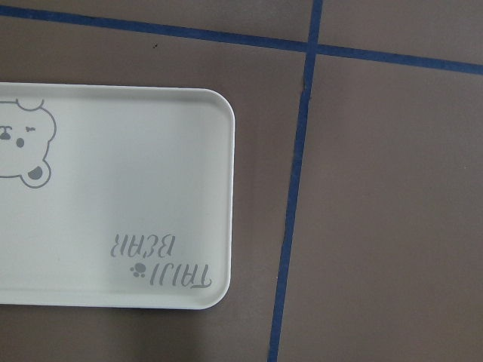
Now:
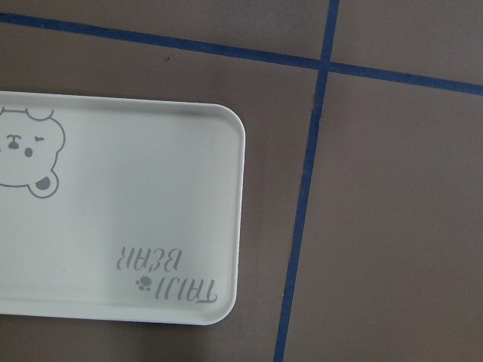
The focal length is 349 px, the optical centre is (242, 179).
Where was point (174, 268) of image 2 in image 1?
[168, 254]
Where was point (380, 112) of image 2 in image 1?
[369, 93]
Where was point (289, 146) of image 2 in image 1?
[279, 129]
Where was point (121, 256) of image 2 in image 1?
[115, 244]
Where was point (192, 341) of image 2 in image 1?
[188, 326]
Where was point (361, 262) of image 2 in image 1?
[354, 243]
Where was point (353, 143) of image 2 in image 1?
[343, 125]
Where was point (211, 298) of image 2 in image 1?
[206, 283]
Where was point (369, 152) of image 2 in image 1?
[359, 133]
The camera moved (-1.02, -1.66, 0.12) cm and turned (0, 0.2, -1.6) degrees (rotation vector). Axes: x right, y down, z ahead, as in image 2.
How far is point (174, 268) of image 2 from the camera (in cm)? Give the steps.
In image 1: (168, 254)
Lens distortion: small
Without the rotation = (168, 254) rotated by (0, -0.2, 1.6) degrees = (165, 252)
Disparity in y = 252 − 268 = -16 px
Pixels from centre = 252 − 179 = 73 px
Depth = (focal length × move down − pixels from centre × move ahead) ÷ disparity = (349 × (-1.66) − 73 × 0.12) ÷ (-16) = (-579.34 − 8.76) ÷ (-16) = -588.1 ÷ (-16) = 36.8 cm
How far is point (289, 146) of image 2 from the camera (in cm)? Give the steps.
In image 1: (279, 129)
Lens distortion: small
Without the rotation = (279, 129) rotated by (0, -0.2, 1.6) degrees = (279, 130)
Disparity in y = 130 − 146 = -16 px
Pixels from centre = 130 − 179 = -49 px
Depth = (focal length × move down − pixels from centre × move ahead) ÷ disparity = (349 × (-1.66) − (-49) × 0.12) ÷ (-16) = (-579.34 − (-5.88)) ÷ (-16) = -573.46 ÷ (-16) = 35.8 cm
